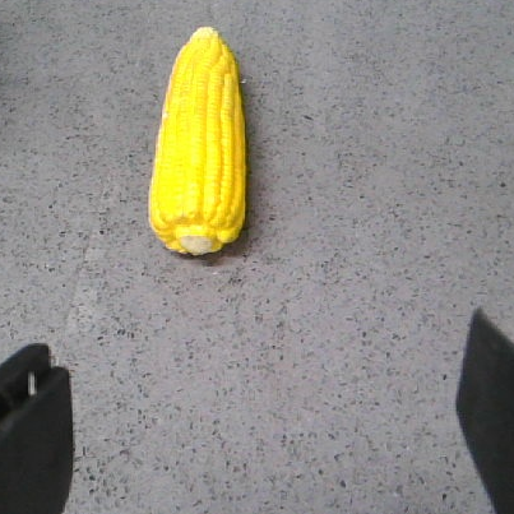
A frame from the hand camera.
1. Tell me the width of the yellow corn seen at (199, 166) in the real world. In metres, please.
0.048 metres.
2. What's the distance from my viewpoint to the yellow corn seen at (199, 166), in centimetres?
32.7 centimetres.
